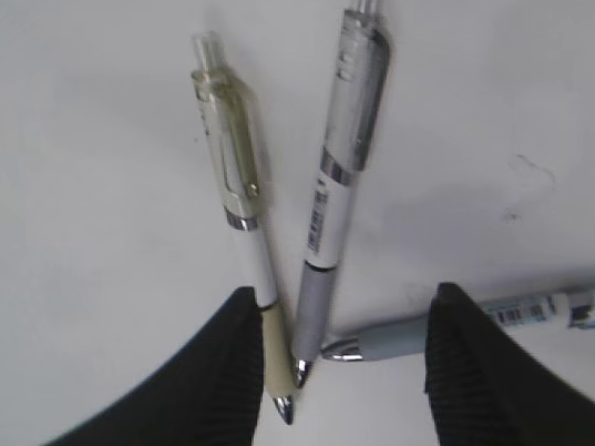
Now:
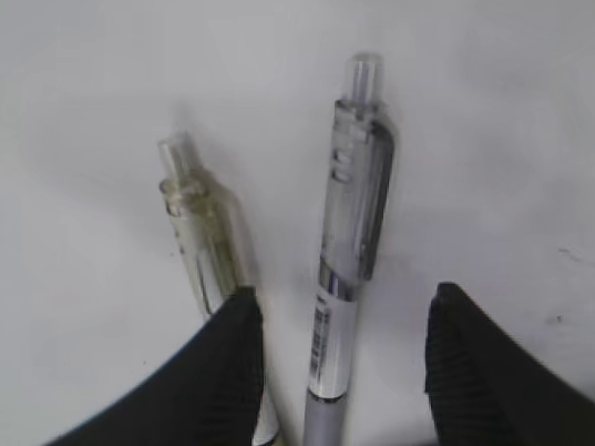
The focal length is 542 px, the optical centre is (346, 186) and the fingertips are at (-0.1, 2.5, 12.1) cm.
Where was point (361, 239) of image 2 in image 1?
[358, 134]
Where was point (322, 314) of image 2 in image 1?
[322, 195]
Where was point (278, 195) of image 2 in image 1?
[290, 92]
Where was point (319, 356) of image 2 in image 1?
[317, 231]
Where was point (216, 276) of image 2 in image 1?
[236, 156]
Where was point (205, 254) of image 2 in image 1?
[227, 137]
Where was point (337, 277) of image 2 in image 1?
[336, 165]
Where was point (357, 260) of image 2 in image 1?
[353, 152]
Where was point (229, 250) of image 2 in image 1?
[247, 136]
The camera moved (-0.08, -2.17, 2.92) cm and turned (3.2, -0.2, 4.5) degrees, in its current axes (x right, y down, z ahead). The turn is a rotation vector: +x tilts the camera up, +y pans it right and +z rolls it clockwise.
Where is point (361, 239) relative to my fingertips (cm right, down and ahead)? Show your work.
Same point in image 1: (358, 134)
Lens distortion: small
Without the rotation = (358, 134) rotated by (-3.2, 0.2, -4.5) degrees = (357, 164)
Parallax in y = 164 - 239 = -75 px
Pixels from centre = 164 - 186 = -22 px
Depth = (focal length * move down - pixels from centre * move ahead) / parallax = (542 * (-2.17) - (-22) * 2.92) / (-75) = (-1176.14 - (-64.24)) / (-75) = -1111.9 / (-75) = 14.8 cm
Right of the camera = (x - centre x) * depth / focal length = (361 - 346) * 14.8 / 542 = 0.4 cm
Down from the camera = (y - centre y) * depth / focal length = (239 - 186) * 14.8 / 542 = 1.4 cm
Offset = (right, down, depth) - fingertips = (0.4, 1.4, 14.8) - (-0.1, 2.5, 12.1) = (0.5, -1.1, 2.7) cm
Would the fingertips close on that exact spot? no
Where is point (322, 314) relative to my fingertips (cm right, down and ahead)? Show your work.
Same point in image 1: (322, 195)
Lens distortion: small
Without the rotation = (322, 195) rotated by (-3.2, 0.2, -4.5) degrees = (326, 227)
Parallax in y = 227 - 314 = -87 px
Pixels from centre = 227 - 186 = 41 px
Depth = (focal length * move down - pixels from centre * move ahead) / parallax = (542 * (-2.17) - 41 * 2.92) / (-87) = (-1176.14 - 119.72) / (-87) = -1295.86 / (-87) = 14.9 cm
Right of the camera = (x - centre x) * depth / focal length = (322 - 346) * 14.9 / 542 = -0.7 cm
Down from the camera = (y - centre y) * depth / focal length = (314 - 186) * 14.9 / 542 = 3.5 cm
Offset = (right, down, depth) - fingertips = (-0.7, 3.5, 14.9) - (-0.1, 2.5, 12.1) = (-0.6, 1.0, 2.8) cm
Would the fingertips close on that exact spot? no
